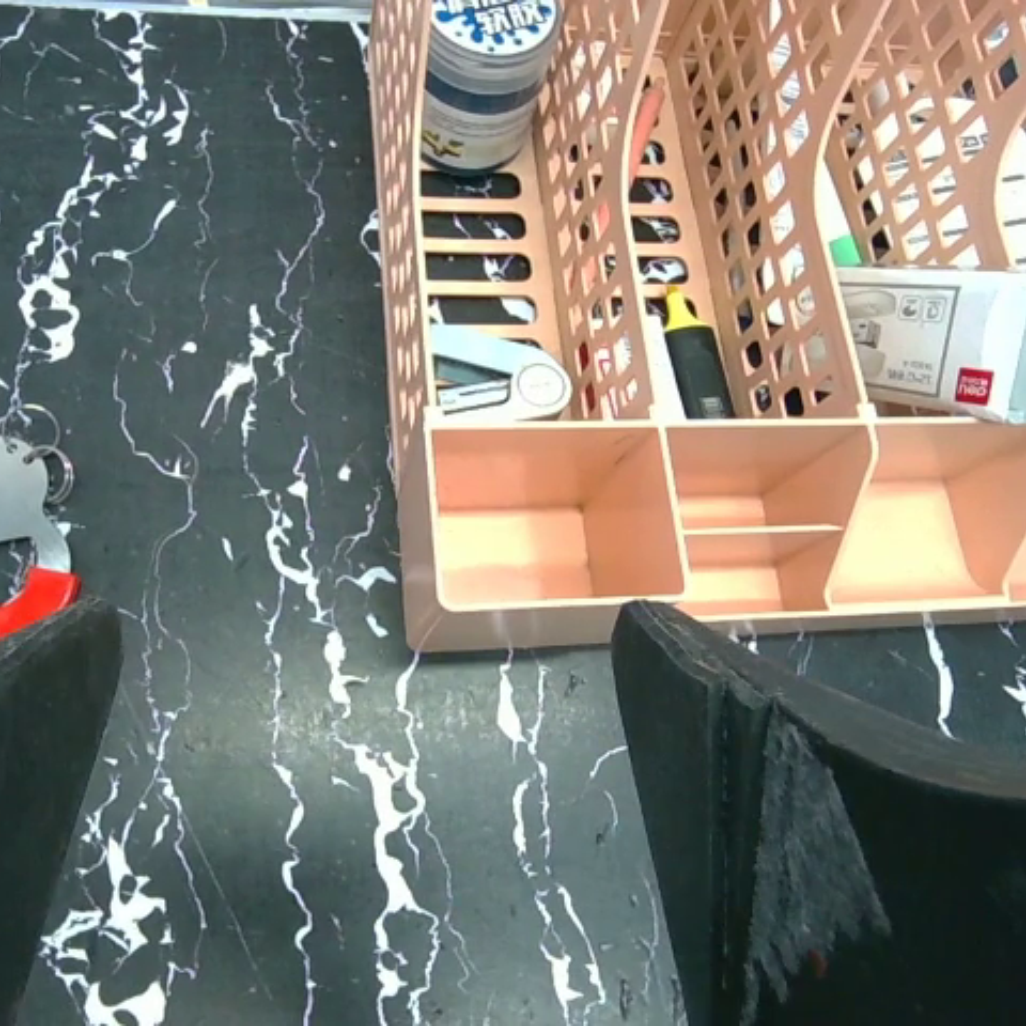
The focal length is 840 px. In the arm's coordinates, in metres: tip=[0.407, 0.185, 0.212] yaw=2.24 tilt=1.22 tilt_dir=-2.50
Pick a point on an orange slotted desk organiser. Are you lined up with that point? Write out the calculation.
Orange slotted desk organiser: at (817, 511)
Where the gripper would land if lowered vertically: (346, 726)
Gap right in the image ≈ 0.182 m
Gap up in the image ≈ 0.078 m
Image right, in the arm's axes = (cos(yaw), sin(yaw)) = (cos(2.24), sin(2.24)) = (-0.620, 0.784)
Image up, in the arm's axes = (-sin(yaw), cos(yaw)) = (-0.784, -0.620)
Move = gap right * image right + gap up * image up = 0.182 * (-0.620, 0.784) + 0.078 * (-0.784, -0.620) = (-0.174, 0.094) m
Goal = tip + move = (0.407, 0.185) + (-0.174, 0.094) = (0.233, 0.279) m
Length of the move = sqrt((-0.174)^2 + 0.094^2) = 0.198 m
Lined up (within 0.02 m)? 0.198 >= 0.02, so no
